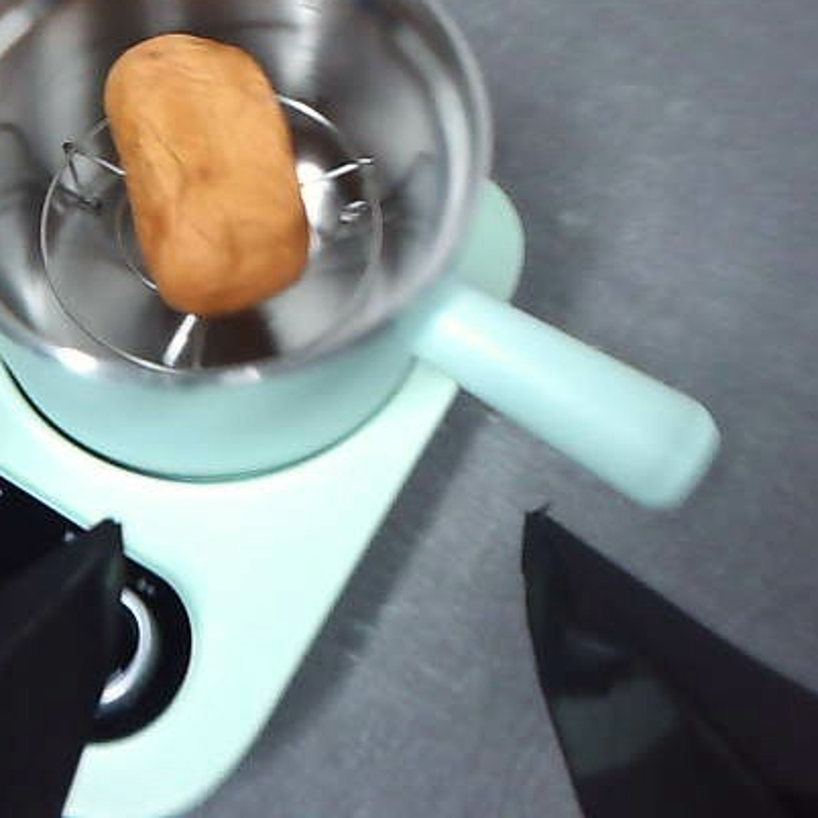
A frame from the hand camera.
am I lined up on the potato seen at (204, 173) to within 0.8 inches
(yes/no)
no
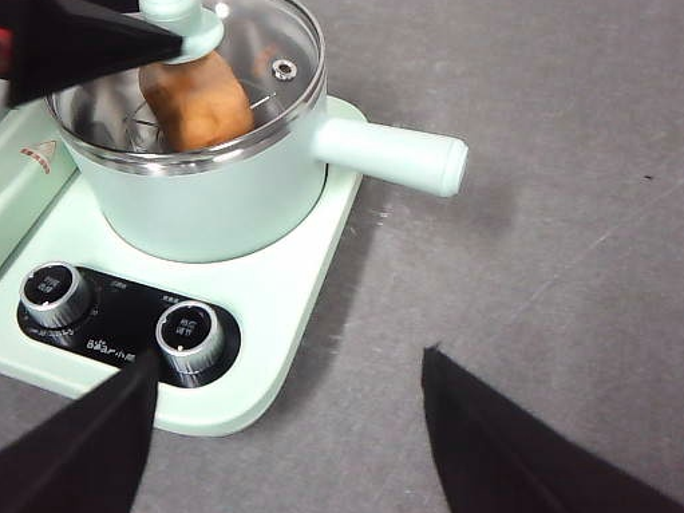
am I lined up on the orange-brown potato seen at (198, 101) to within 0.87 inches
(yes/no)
no
